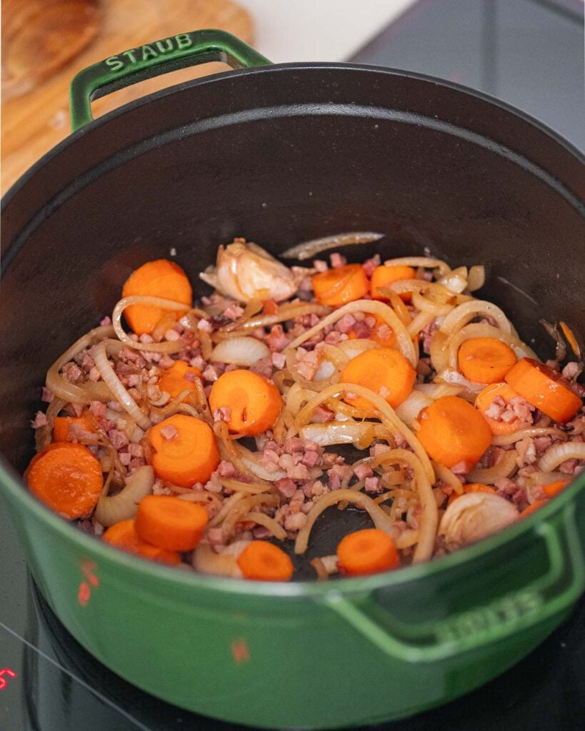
Prompt: What's the range from the camera to the garlic clove near 475,518? Tell me briefly.
Response: I'd estimate 55.5 cm.

Prompt: Range to the staub logo text near 148,51? Tell me briefly.
Response: The camera is 59.4 cm from the staub logo text near 148,51.

Prompt: What's the z-distance of the carrot round near 66,479 from the camera? Tell me briefly.
Response: It's 59.1 cm away.

Prompt: The garlic clove near 475,518 to the staub logo text near 148,51, how far? Tell me briefly.
Response: Around 24.1 cm, point to point.

Prompt: Camera distance of pixel 582,337? Tell me briefly.
Response: It's about 61.9 cm away.

Prompt: Calculate the distance from the carrot round near 66,479 to pixel 0,377. Tell me briefly.
Response: Straight line: 5.1 cm.

Prompt: Give me the range from the camera to the pot handle near 156,66. Tell me briefly.
Response: It's about 59.9 cm away.

